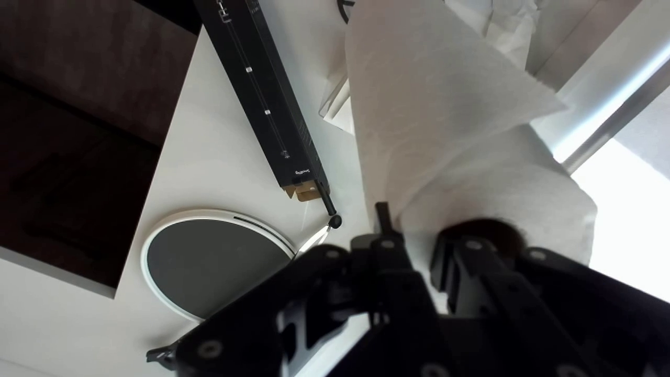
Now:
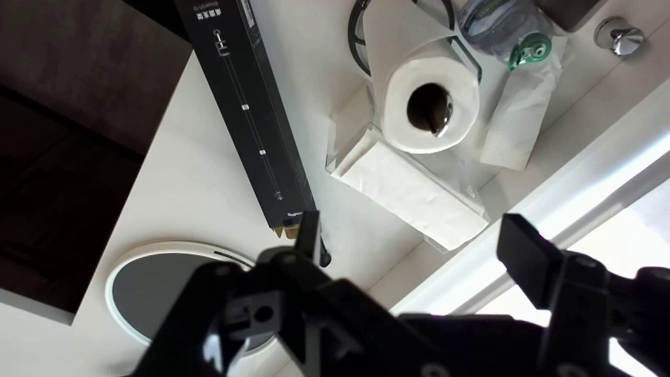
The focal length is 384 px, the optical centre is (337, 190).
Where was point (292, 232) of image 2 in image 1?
[302, 194]
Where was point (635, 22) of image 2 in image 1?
out of view
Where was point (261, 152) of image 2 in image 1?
[266, 112]
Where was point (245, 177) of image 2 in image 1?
[256, 142]
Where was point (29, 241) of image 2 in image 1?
[75, 226]
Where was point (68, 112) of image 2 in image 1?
[107, 117]
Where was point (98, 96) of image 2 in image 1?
[132, 100]
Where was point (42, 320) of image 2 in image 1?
[88, 293]
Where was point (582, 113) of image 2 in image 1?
[564, 53]
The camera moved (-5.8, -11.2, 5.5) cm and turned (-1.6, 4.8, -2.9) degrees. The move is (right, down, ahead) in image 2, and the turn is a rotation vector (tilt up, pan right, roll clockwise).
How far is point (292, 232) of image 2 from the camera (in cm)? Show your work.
Same point in image 1: (302, 194)
Lens distortion: small
Without the rotation = (302, 194) rotated by (1.6, -4.8, 2.9) degrees = (269, 181)
Disparity in y = 181 - 232 = -51 px
Pixels from centre = 181 - 190 = -9 px
Depth = (focal length · move down - pixels from centre · move ahead) / disparity = (384 · (-11.2) - (-9) · 5.5) / (-51) = (-4300.8 - (-49.5)) / (-51) = -4251.3 / (-51) = 83.4 cm
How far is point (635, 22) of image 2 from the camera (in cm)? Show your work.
Same point in image 1: out of view, so can't triangulate
Estimated depth ≈ 59.2 cm
